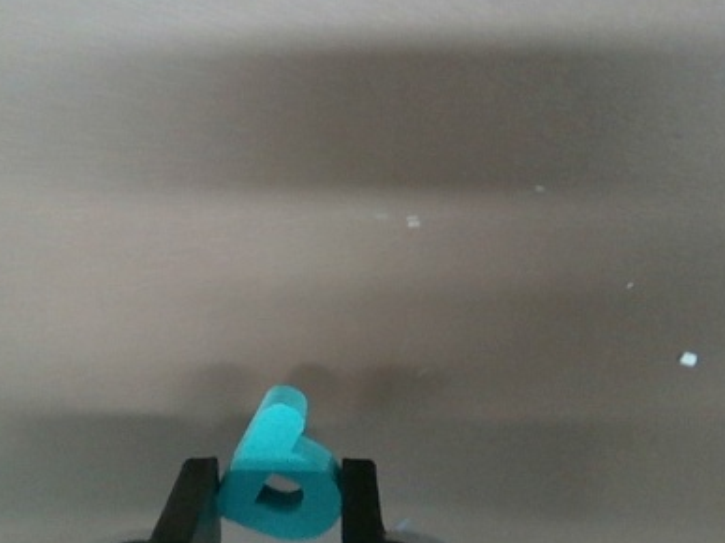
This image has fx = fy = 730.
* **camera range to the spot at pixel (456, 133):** 14.8 centimeters
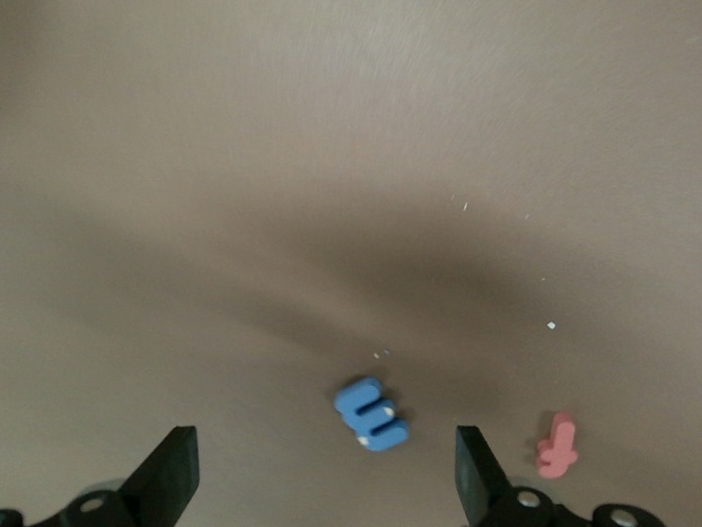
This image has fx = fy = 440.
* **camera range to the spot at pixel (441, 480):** 23.2 centimeters
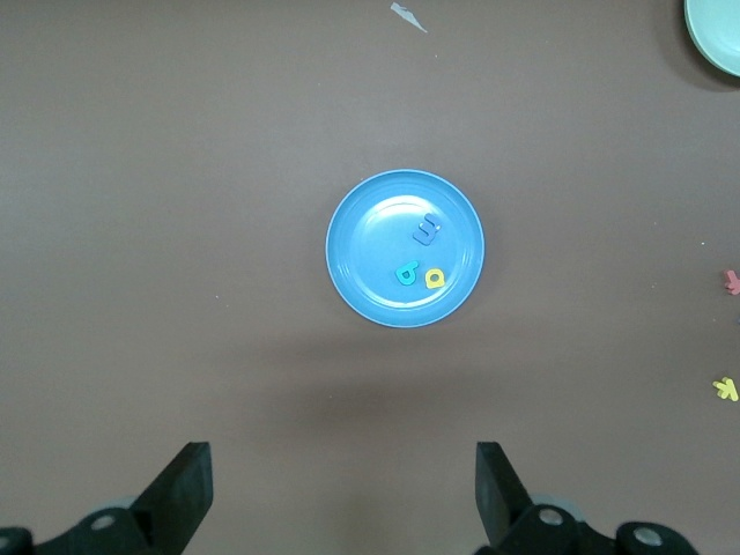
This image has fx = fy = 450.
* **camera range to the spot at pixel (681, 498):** 62.0 centimeters
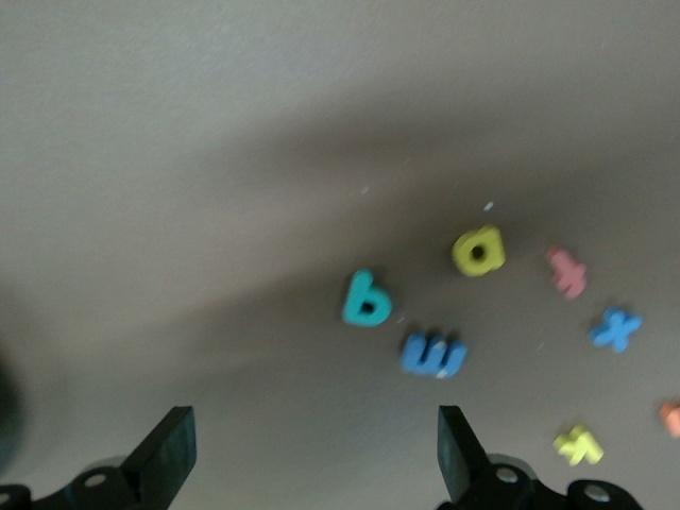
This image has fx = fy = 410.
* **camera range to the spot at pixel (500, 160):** 22.0 centimeters
